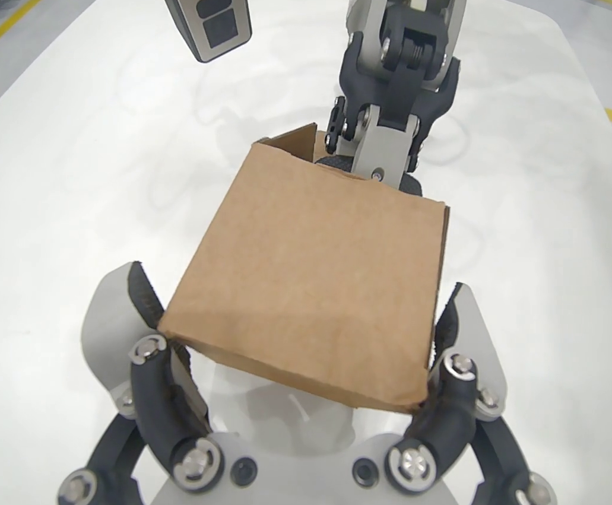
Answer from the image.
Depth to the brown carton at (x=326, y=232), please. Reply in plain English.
The camera is 10.9 centimeters from the brown carton at (x=326, y=232).
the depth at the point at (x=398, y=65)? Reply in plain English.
Somewhere near 10.4 centimeters.
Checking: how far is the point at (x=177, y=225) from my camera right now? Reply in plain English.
I'd say 19.0 centimeters.
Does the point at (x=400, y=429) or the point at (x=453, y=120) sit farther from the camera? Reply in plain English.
the point at (x=453, y=120)
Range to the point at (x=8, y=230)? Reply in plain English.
Close to 17.8 centimeters.
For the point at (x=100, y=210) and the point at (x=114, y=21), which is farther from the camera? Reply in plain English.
It would be the point at (x=114, y=21).
